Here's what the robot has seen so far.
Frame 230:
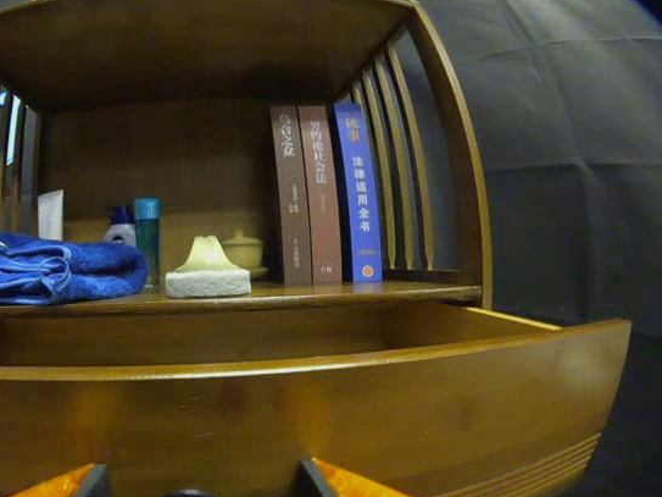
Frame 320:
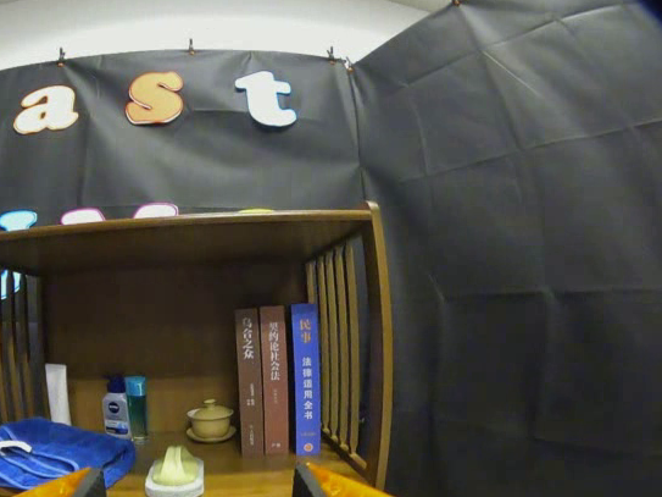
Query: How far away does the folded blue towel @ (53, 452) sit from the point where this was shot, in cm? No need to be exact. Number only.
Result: 35
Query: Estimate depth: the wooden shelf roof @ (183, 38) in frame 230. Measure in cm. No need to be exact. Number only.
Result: 44
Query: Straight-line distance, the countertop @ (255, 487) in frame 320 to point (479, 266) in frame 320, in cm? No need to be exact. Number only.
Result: 80
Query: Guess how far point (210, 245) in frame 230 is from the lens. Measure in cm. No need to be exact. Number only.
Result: 34
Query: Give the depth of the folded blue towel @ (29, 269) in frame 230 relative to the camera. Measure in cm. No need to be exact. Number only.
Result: 26
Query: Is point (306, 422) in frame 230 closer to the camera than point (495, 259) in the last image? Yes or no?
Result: yes
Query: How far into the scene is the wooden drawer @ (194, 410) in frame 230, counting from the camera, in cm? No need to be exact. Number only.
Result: 12
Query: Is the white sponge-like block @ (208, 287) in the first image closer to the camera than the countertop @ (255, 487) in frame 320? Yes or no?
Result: yes
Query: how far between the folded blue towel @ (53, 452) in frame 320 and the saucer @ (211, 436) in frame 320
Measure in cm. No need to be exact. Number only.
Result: 29
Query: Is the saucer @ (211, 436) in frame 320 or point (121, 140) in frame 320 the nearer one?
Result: saucer @ (211, 436) in frame 320
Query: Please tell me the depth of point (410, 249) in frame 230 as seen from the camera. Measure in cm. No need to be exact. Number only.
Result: 51
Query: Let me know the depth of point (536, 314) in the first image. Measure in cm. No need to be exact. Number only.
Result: 83
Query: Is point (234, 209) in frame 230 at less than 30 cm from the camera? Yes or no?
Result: no
